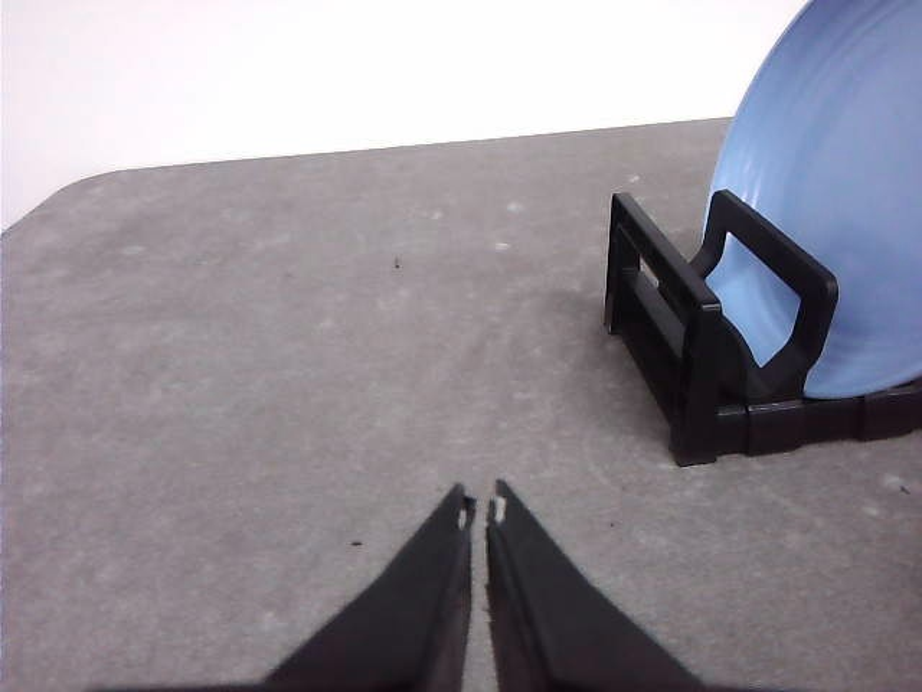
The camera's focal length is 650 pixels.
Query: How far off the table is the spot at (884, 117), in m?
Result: 0.109
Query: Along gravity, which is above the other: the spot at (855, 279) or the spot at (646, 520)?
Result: spot at (855, 279)
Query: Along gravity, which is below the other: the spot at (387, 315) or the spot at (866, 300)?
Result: spot at (387, 315)
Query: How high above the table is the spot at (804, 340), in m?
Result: 0.048
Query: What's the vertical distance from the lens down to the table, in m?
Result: 0.204
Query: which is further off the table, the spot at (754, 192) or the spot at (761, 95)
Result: spot at (761, 95)
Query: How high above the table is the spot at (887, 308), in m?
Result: 0.049
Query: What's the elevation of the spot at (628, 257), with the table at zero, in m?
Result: 0.046
